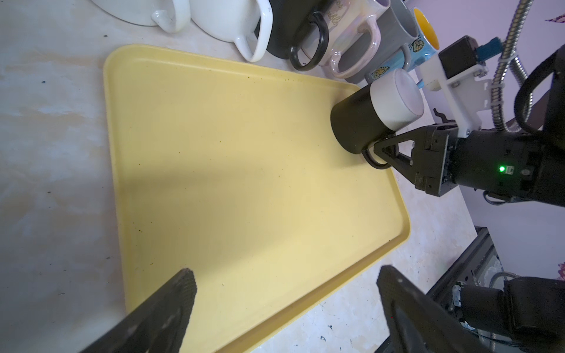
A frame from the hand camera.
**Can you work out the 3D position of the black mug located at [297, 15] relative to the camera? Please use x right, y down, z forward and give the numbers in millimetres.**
13, -175, 242

